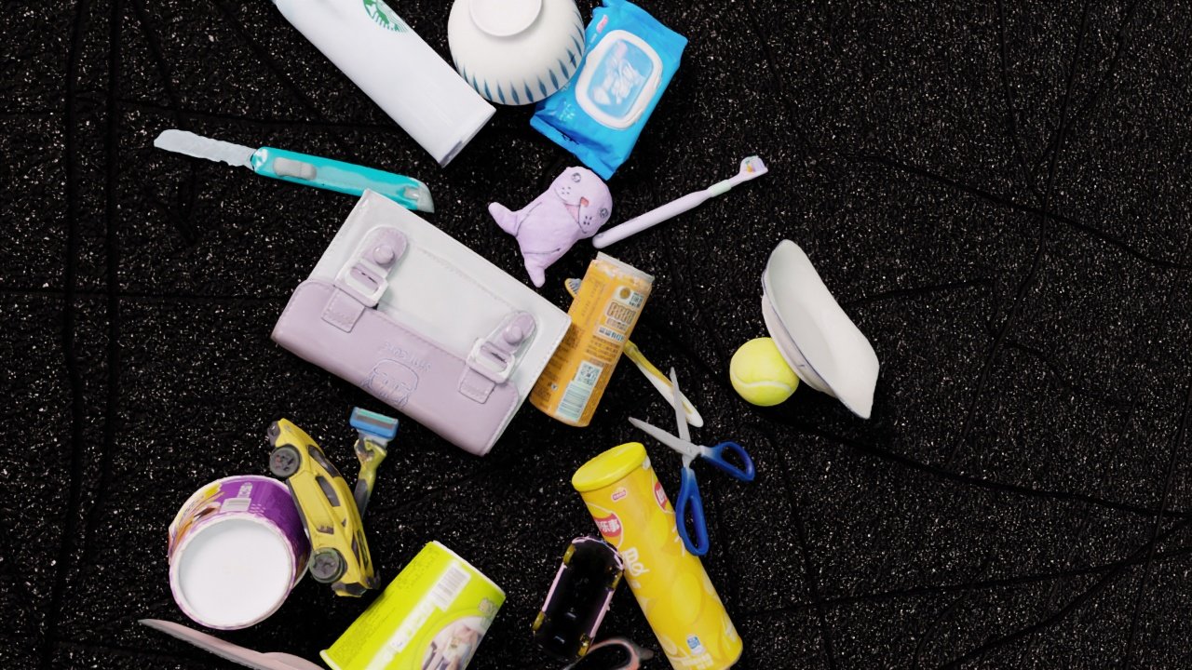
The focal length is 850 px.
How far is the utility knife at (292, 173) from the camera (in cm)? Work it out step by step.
Edge pixels: (158, 136), (431, 198)
True size across the view ≈ 23.1 cm
Size in the image = √((431 - 158)² + (198 - 136)²) = 280 px
Distance = focal length × true size / size in the image = 850 × 23.1 / 280 = 70.1 cm
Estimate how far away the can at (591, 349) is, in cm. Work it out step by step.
Edge pixels: (624, 263), (553, 418)
True size across the view ≈ 14.9 cm
Size in the image = √((624 - 553)² + (418 - 263)²) = 170 px
Distance = focal length × true size / size in the image = 850 × 14.9 / 170 = 74.5 cm
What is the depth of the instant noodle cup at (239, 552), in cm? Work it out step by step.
Edge pixels: (239, 475), (239, 628)
True size across the view ≈ 11.7 cm
Size in the image = 628 - 475 = 153 px
Distance = focal length × true size / size in the image = 850 × 11.7 / 153 = 65.0 cm
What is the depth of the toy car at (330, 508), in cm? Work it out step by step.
Edge pixels: (287, 419), (354, 597)
True size across the view ≈ 14.9 cm
Size in the image = √((354 - 287)² + (597 - 419)²) = 190 px
Distance = focal length × true size / size in the image = 850 × 14.9 / 190 = 66.7 cm
